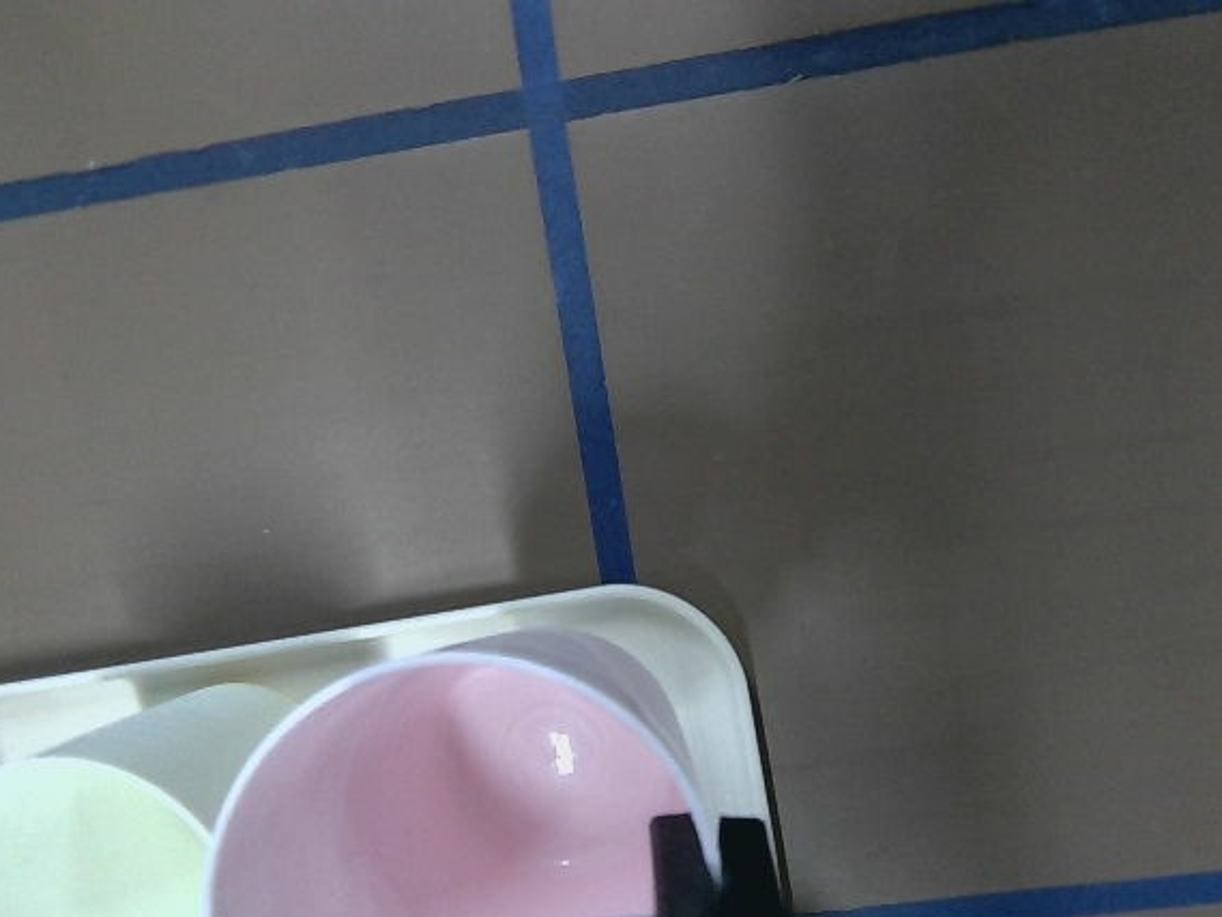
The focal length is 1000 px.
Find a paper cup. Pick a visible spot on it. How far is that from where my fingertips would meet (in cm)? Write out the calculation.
Where the fingertips would meet: at (722, 876), depth ≈ 16.0 cm
Paper cup: at (452, 806), depth ≈ 21.8 cm
Ahead = object depth − fingertip depth = 21.8 − 16.0 = 5.8 cm
Right of the fingertips ≈ -5.5 cm
Down from the fingertips ≈ 0.5 cm
Straight-line distance = √(ahead² + right² + down²) = √(5.8² + (-5.5)² + 0.5²) = 8.0 cm
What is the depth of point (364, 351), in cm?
27.3
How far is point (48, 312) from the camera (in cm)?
27.7
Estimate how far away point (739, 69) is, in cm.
25.6
